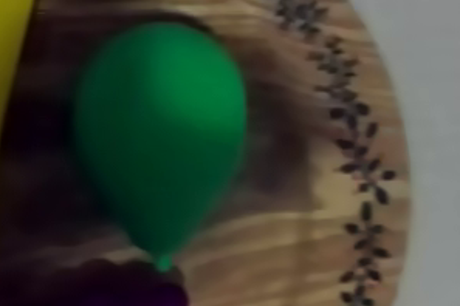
Input: Sliding the camera sideways to get the pear out of the shot quickest, which way should it move, left or right?
Output: right
Input: Taking min over x of the image's centre point and the pear, which would be picked, the centre or the object?
Output: the object
